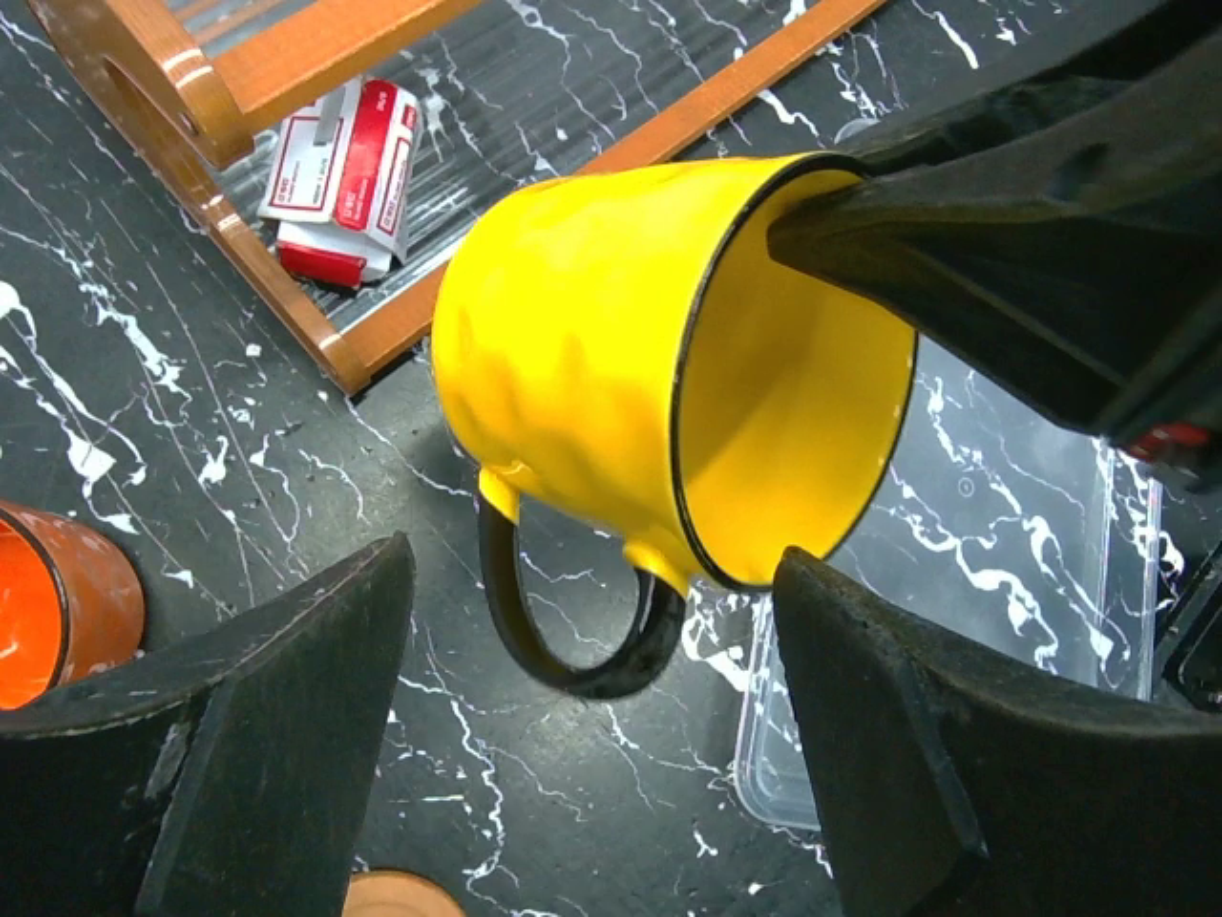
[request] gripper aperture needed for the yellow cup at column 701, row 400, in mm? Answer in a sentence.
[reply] The physical width of the yellow cup at column 701, row 400 comes out to 105 mm.
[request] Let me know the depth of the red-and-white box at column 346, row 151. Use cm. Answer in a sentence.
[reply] In camera coordinates, the red-and-white box at column 346, row 151 has a depth of 31.5 cm.
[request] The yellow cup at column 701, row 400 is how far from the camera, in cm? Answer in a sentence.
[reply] The z-distance from the camera to the yellow cup at column 701, row 400 is 19.5 cm.
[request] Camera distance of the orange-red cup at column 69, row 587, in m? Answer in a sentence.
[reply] The z-distance from the camera to the orange-red cup at column 69, row 587 is 0.230 m.
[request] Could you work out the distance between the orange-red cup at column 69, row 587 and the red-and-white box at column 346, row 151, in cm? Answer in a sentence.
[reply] The estimated distance from the red-and-white box at column 346, row 151 to the orange-red cup at column 69, row 587 is 19.9 cm.
